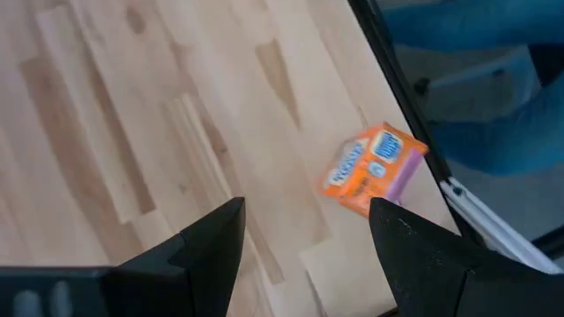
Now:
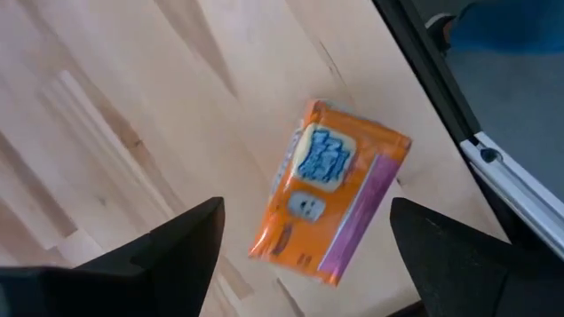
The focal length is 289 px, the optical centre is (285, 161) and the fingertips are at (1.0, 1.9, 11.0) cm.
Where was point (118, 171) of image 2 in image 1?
[203, 168]
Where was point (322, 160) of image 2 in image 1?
[387, 148]
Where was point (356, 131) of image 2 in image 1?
[403, 137]
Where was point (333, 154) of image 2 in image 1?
[393, 146]
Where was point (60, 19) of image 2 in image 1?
[195, 63]
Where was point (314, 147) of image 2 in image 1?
[383, 143]
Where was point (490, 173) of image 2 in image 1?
[459, 202]
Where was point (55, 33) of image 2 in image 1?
[188, 70]
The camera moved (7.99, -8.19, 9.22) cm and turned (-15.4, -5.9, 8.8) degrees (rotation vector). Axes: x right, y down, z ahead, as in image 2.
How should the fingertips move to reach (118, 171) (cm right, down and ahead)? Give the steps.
Same point in image 1: (203, 168)
Lens distortion: small
With the camera's turn undone = (203, 168) rotated by (15.4, 5.9, -8.8) degrees = (229, 100)
Parallax in x = 229 − 118 = 111 px
Pixels from centre = 229 − 285 = -56 px
Depth = (focal length × move right − pixels from centre × move ahead) ÷ parallax = (289 × 7.99 − (-56) × 9.22) ÷ 111 = (2309.11 − (-516.32)) ÷ 111 = 2825.43 ÷ 111 = 25.5 cm
Right of the camera ≈ -14.9 cm
Down from the camera ≈ 0.9 cm
From the fingertips = (right, down, depth) − fingertips = (-14.9, 0.9, 25.5) − (1.0, 1.9, 11.0) = (-15.9, -1.0, 14.5) cm
Between the fingers? no
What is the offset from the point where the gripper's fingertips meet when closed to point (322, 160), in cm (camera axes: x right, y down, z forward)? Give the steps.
Same point in image 1: (387, 148)
Lens distortion: small
With the camera's turn undone = (387, 148) rotated by (15.4, 5.9, -8.8) degrees = (419, 45)
Parallax in y = 45 − 160 = -115 px
Pixels from centre = 45 − 161 = -116 px
Depth = (focal length × move down − pixels from centre × move ahead) ÷ parallax = (289 × (-8.19) − (-116) × 9.22) ÷ (-115) = (-2366.91 − (-1069.52)) ÷ (-115) = -1297.39 ÷ (-115) = 11.3 cm
Right of the camera = (x − centre x) × depth ÷ focal length = (322 − 285) × 11.3 ÷ 289 = 1.4 cm
Down from the camera = (y − centre y) × depth ÷ focal length = (160 − 161) × 11.3 ÷ 289 = 0.0 cm
From the fingertips = (right, down, depth) − fingertips = (1.4, 0.0, 11.3) − (1.0, 1.9, 11.0) = (0.4, -1.9, 0.3) cm
Between the fingers? maybe
